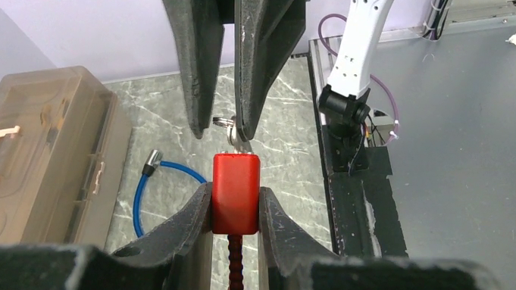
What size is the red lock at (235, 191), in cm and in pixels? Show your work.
Actual size ~ 3.0 cm
Edges: (234, 234), (236, 153)
Size in the image = sqrt((236 - 234)**2 + (234 - 153)**2) = 81 px
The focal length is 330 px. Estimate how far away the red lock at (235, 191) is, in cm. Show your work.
Distance from the camera = focal length * actual size / size in the image = 330 * 3.0 / 81 = 12.2 cm
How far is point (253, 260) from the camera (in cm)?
60.6
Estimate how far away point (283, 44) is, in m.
0.163
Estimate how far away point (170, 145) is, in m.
0.769
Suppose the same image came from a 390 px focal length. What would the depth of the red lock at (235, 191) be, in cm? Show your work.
Distance from the camera = focal length * actual size / size in the image = 390 * 3.0 / 81 = 14.4 cm
